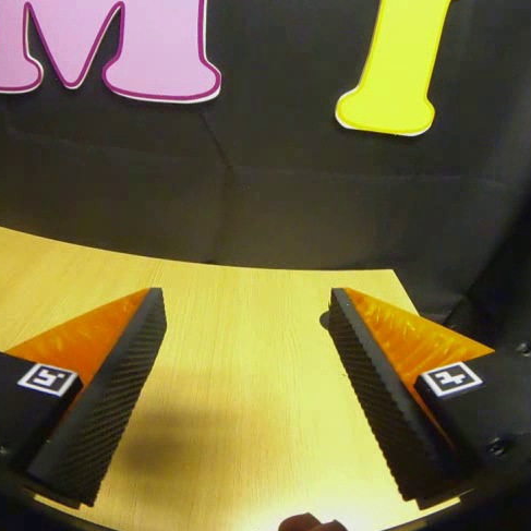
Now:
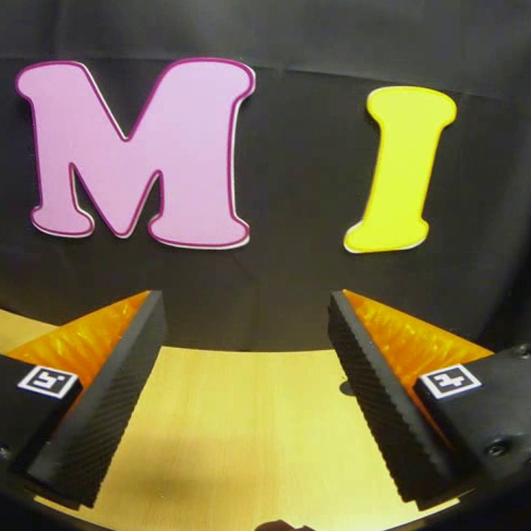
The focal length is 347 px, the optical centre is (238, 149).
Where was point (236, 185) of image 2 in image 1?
[208, 23]
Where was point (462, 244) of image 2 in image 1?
[471, 157]
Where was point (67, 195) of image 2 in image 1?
[18, 42]
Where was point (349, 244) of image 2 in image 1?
[341, 115]
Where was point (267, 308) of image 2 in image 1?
[239, 198]
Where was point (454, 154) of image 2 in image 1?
[463, 35]
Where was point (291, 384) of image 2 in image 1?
[262, 304]
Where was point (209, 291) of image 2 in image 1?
[170, 169]
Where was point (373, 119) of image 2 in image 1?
out of view
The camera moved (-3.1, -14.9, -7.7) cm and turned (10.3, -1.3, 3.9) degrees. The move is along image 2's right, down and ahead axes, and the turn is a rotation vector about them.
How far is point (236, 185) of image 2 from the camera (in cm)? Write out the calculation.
In image 1: (208, 23)
Lens distortion: too large to triangulate
Estimated depth ≈ 49.4 cm
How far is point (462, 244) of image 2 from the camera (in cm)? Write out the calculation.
In image 1: (471, 157)
Lens distortion: too large to triangulate
Estimated depth ≈ 54.2 cm
